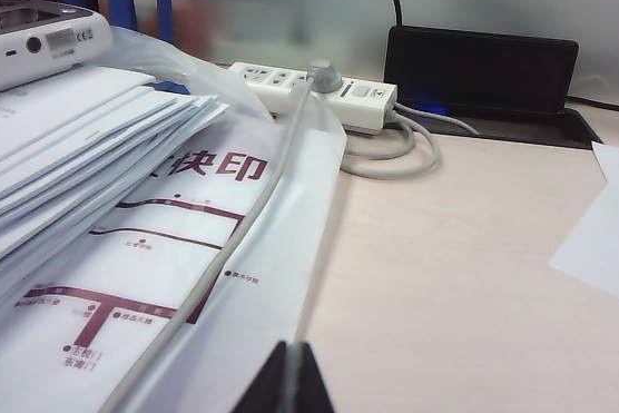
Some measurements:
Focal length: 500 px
<question>By how much, and which way, is the white power strip seen at (363, 107) off to the side of the gripper?</question>
<answer>27mm right</answer>
<question>The white power strip seen at (363, 107): how far in front of the fingers, along the direction the hand points?</question>
<answer>405mm</answer>
